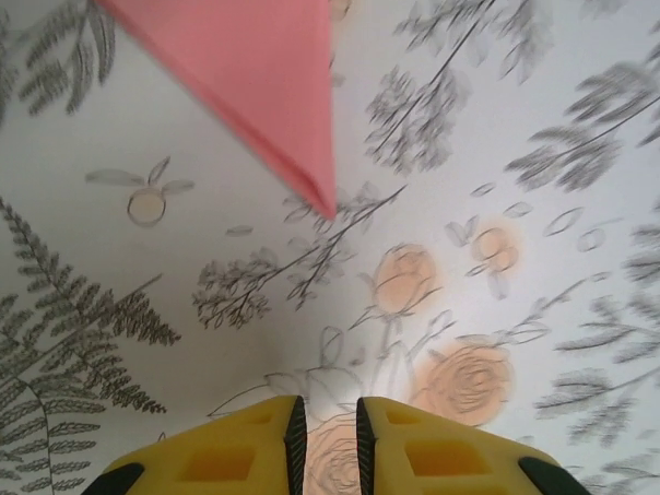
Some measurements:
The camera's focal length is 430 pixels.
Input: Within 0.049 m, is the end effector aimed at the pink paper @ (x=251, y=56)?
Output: No
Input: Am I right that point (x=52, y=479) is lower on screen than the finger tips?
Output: Yes
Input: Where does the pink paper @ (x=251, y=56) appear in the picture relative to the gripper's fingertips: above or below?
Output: Above
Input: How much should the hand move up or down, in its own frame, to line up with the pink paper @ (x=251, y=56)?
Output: Up by 0.071 m
